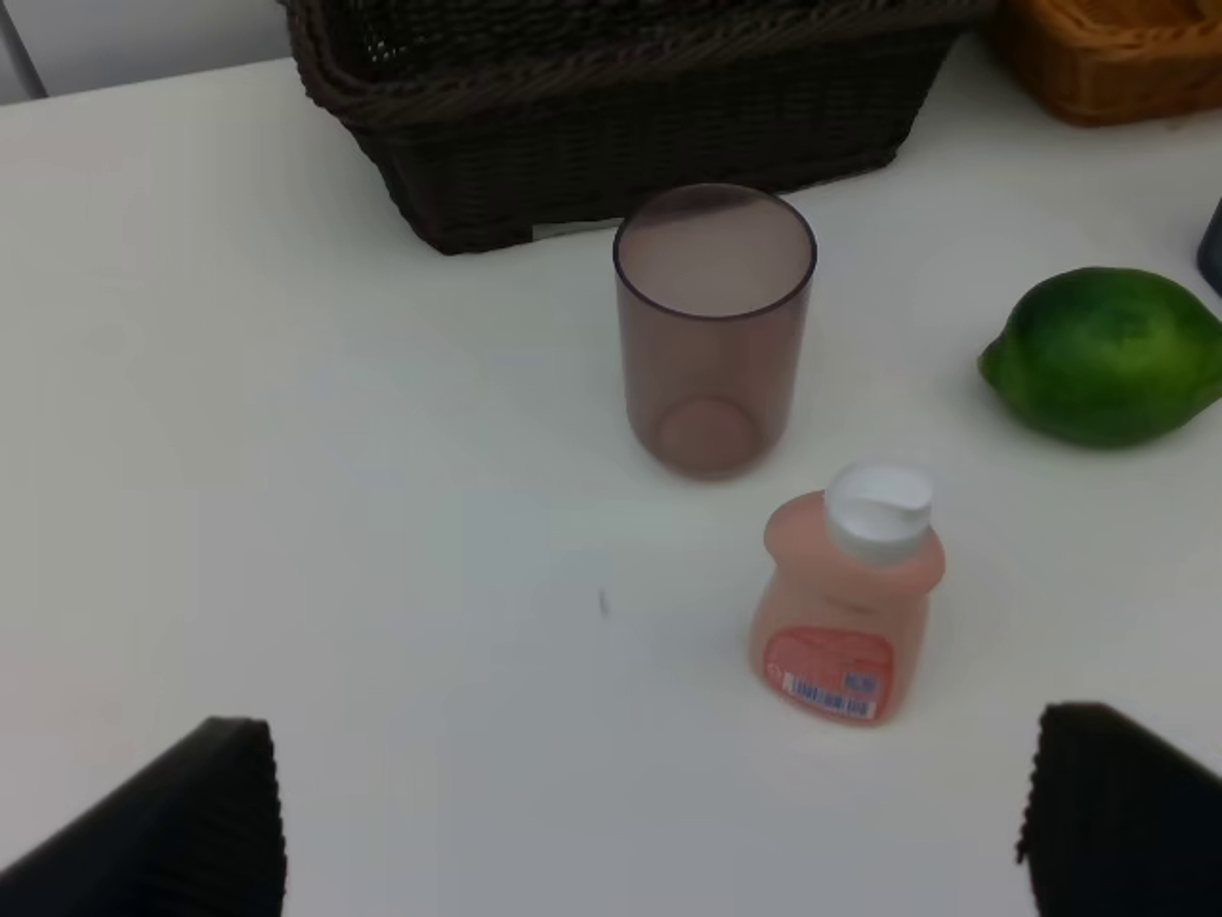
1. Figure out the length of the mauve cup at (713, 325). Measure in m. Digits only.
0.114
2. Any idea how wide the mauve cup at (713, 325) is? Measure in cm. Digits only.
6.3
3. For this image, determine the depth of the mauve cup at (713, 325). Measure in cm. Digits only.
37.2
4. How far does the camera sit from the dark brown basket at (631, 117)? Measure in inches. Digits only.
19.2
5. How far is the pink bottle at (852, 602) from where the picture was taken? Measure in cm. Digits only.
33.0
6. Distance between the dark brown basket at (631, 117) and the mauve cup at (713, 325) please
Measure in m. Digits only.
0.156
